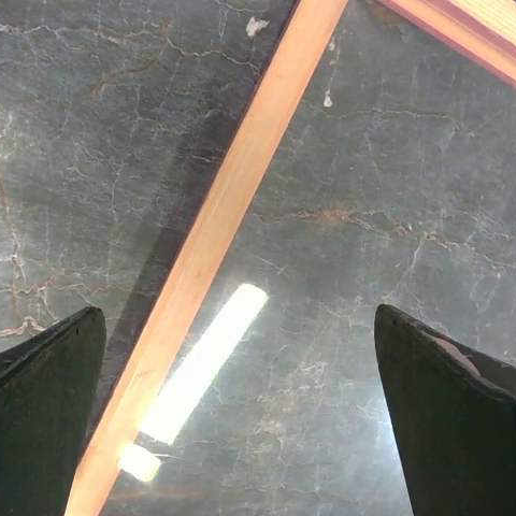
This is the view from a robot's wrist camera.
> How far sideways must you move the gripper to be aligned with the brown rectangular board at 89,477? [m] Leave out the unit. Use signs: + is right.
-0.073
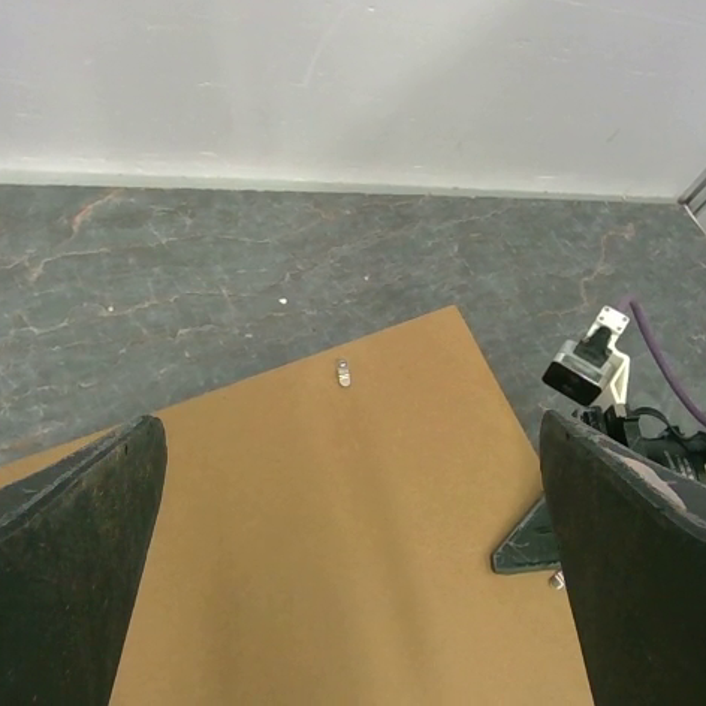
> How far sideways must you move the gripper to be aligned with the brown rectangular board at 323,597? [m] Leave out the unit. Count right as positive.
-0.020
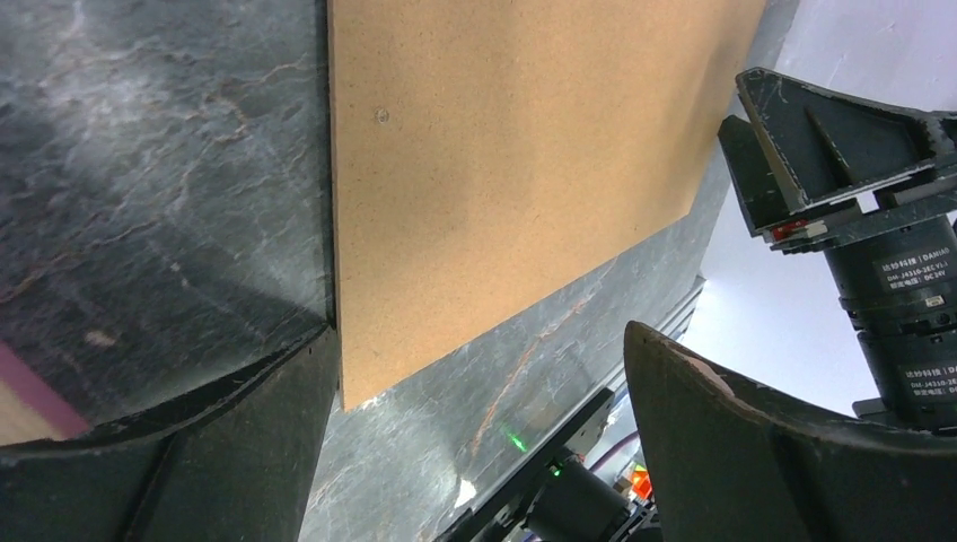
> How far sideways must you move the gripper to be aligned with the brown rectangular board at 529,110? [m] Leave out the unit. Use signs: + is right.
0.018
